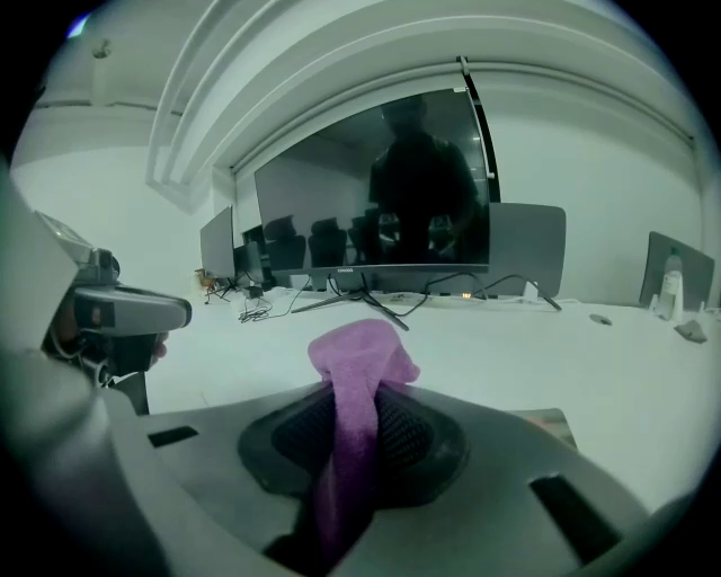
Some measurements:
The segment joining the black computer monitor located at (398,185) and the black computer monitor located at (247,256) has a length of 83 centimetres.
